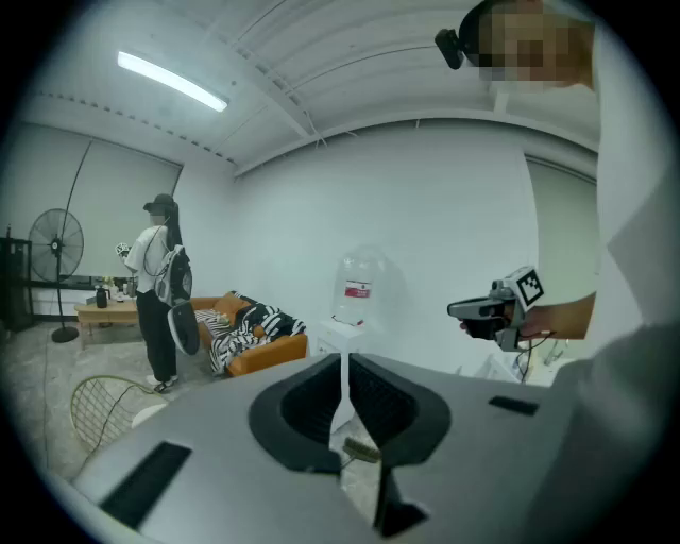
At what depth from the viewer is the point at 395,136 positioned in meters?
1.245

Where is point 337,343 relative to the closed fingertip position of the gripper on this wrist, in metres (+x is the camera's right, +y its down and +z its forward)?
(-0.039, 0.399, 0.844)

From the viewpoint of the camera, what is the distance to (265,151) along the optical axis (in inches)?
82.40

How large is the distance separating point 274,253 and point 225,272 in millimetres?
1492

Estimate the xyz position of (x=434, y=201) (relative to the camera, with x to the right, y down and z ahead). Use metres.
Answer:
(0.713, -0.549, 1.090)

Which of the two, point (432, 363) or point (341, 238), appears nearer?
point (432, 363)

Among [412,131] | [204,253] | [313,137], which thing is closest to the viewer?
[412,131]

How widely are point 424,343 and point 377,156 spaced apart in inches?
66.38

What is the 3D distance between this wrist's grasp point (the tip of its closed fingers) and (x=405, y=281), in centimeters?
115.7

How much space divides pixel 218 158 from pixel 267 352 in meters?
3.366

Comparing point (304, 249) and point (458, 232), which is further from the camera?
point (304, 249)

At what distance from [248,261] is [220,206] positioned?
1.355 meters

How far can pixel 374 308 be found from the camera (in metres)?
1.266

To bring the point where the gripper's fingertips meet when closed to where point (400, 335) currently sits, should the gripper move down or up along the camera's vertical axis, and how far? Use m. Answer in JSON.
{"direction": "down", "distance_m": 0.439}

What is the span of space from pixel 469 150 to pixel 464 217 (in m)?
0.642

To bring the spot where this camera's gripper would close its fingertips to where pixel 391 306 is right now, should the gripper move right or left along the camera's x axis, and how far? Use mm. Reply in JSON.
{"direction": "right", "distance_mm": 376}

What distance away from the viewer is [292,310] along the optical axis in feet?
5.504

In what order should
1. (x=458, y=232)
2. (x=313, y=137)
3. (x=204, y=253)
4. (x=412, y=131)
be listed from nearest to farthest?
(x=458, y=232) → (x=412, y=131) → (x=313, y=137) → (x=204, y=253)

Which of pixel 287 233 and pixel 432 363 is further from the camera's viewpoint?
pixel 287 233

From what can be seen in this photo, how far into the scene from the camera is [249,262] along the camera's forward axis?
2.160m

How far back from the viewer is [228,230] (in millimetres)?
2591

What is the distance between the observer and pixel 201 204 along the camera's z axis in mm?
2100

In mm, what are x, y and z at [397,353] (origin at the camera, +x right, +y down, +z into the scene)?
(439, 645, 1149)

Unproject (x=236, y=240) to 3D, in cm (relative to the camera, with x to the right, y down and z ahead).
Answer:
(-180.9, -53.3, 242.8)

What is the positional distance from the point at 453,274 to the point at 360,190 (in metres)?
1.061

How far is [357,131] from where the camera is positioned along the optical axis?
1.450 meters

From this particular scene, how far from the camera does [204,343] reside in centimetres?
139.4
